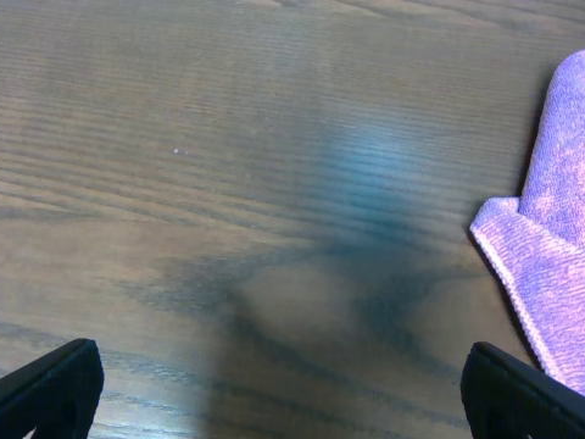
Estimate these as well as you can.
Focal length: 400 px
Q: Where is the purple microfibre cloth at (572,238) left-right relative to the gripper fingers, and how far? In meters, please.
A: 0.141 right
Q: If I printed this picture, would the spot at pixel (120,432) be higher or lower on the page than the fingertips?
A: lower
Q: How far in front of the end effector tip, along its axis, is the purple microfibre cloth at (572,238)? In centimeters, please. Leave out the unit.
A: 9.5
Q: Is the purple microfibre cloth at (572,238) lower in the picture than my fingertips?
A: no
